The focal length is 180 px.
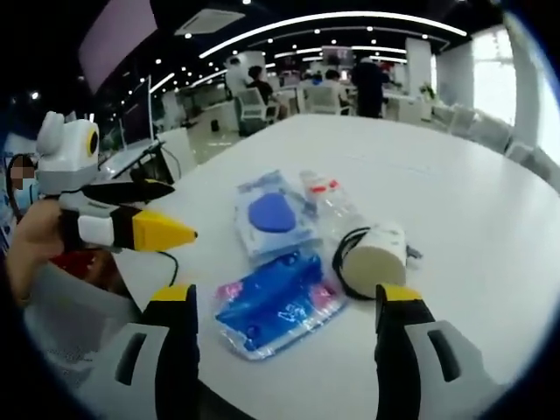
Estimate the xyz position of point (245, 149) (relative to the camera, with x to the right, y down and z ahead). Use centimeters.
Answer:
(-14.4, -21.0, 65.5)

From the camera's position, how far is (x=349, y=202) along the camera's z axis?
26.3 cm

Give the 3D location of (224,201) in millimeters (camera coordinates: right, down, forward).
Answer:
(-131, -9, 392)

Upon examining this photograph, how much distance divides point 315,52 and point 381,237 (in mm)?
5756

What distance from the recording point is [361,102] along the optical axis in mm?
2184

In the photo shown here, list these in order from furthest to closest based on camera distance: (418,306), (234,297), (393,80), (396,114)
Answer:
(393,80)
(396,114)
(234,297)
(418,306)

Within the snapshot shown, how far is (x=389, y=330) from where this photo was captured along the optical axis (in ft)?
0.190

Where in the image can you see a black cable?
(339, 261)

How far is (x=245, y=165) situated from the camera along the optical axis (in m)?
0.530

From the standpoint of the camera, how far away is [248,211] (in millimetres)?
336

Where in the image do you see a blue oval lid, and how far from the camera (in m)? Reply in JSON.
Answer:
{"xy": [273, 214], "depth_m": 0.318}

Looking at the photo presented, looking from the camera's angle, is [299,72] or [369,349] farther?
[299,72]

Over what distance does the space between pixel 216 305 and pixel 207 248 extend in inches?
4.29

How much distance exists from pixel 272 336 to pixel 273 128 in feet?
2.839

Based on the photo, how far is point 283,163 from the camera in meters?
0.506

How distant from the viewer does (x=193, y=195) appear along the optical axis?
0.437m

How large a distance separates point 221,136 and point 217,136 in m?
0.257

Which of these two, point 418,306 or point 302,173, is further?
point 302,173

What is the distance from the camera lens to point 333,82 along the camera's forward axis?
2.041m
